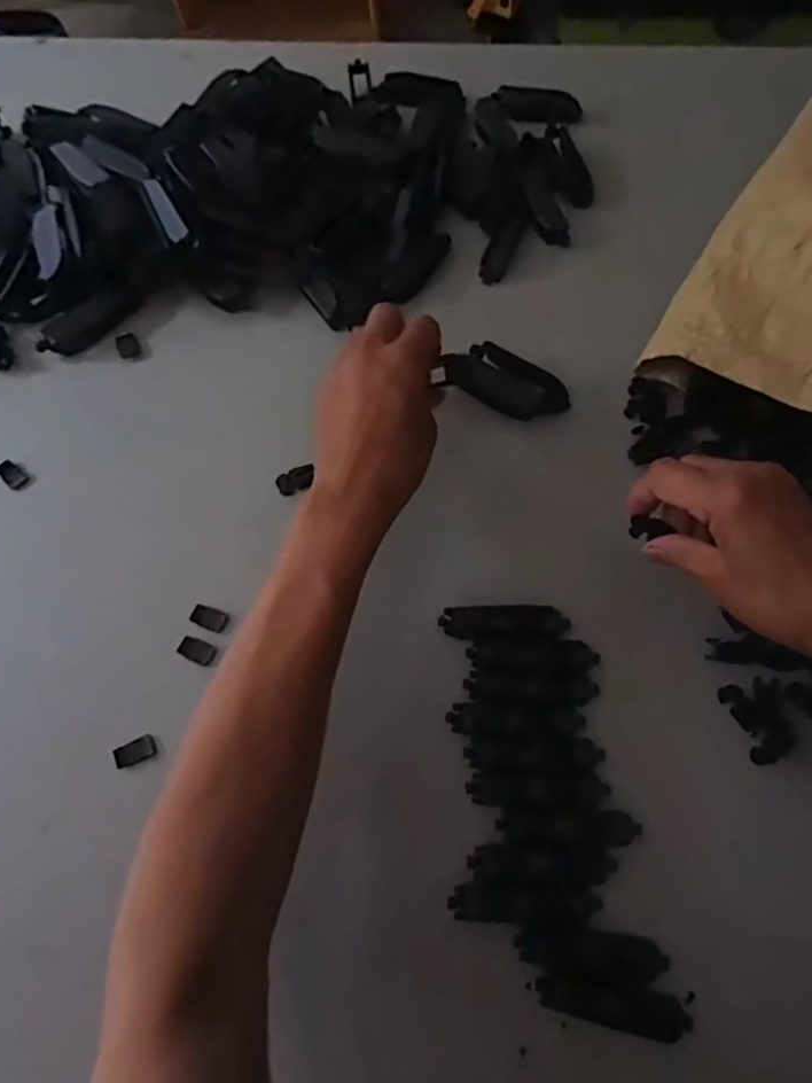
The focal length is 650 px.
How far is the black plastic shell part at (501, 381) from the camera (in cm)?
44.9
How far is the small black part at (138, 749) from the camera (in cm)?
36.1
